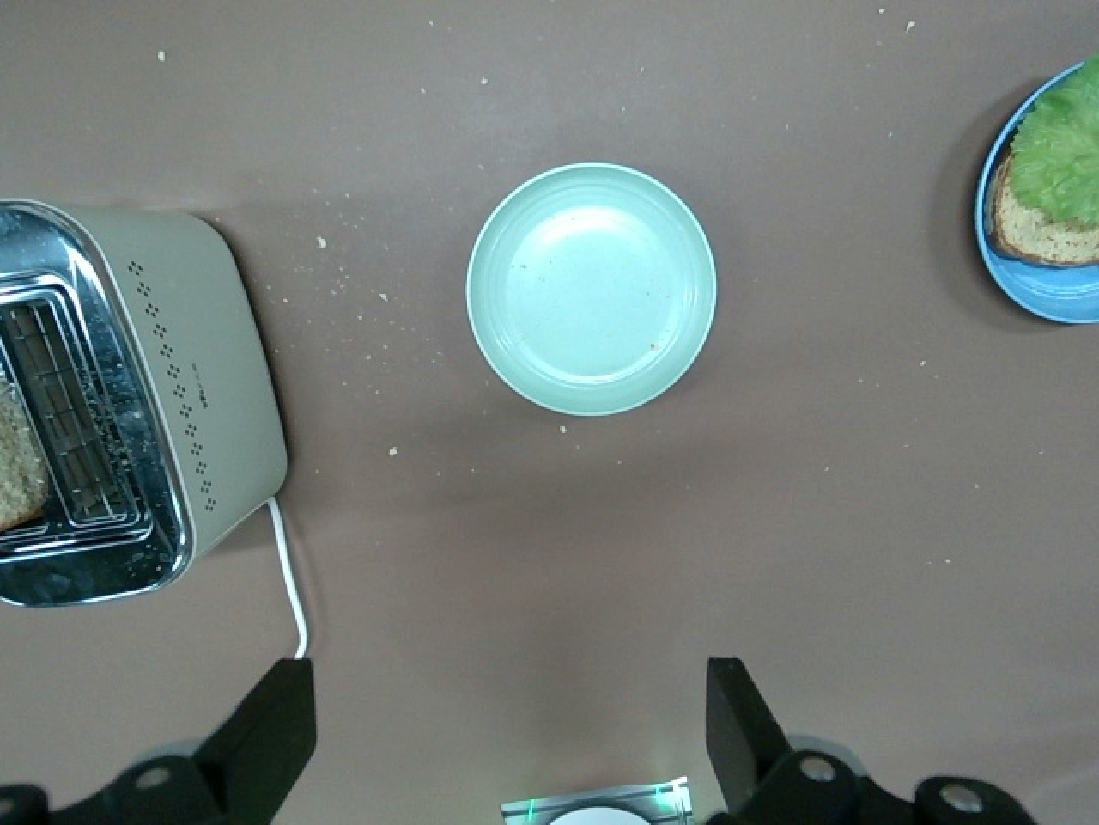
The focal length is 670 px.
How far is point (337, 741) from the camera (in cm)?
67.1
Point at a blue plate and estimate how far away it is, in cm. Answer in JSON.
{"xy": [1058, 293], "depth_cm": 53.9}
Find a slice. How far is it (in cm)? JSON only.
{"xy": [1024, 236], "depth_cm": 51.8}
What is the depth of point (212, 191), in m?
0.53
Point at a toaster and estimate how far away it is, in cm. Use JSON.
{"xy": [134, 365], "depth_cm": 39.1}
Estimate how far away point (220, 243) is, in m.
0.52
